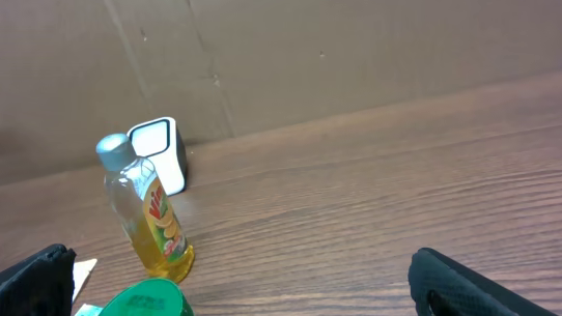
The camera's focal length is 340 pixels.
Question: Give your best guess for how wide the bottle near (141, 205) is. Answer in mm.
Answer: 49mm.

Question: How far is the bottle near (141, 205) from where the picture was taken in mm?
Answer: 316mm.

